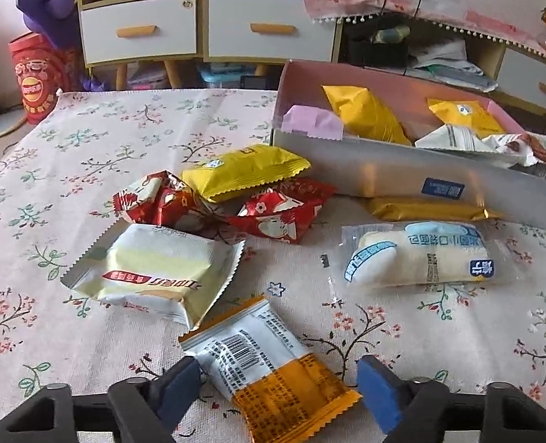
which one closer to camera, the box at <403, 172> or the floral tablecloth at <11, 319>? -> The floral tablecloth.
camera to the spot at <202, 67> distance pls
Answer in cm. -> 109.6 centimeters.
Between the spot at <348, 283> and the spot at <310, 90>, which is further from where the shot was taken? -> The spot at <310, 90>.
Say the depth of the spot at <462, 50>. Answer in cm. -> 99.2 centimeters.
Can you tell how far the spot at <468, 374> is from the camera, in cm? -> 15.2 centimeters.
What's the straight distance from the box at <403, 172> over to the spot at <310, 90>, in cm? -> 19.8 centimeters.
